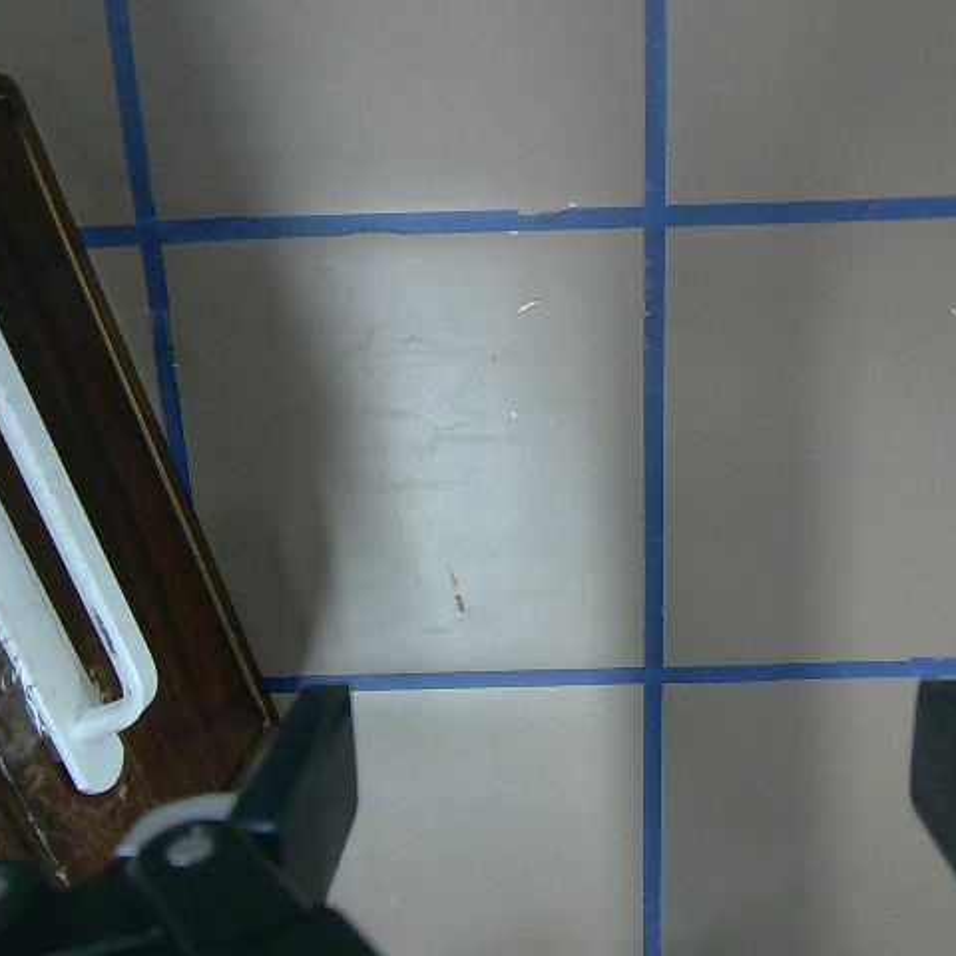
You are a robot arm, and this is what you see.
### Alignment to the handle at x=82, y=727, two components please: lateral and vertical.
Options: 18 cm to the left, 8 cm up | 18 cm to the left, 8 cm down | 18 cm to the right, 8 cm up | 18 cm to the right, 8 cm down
18 cm to the left, 8 cm down

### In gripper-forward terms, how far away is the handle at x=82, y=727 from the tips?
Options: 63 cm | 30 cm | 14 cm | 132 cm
14 cm

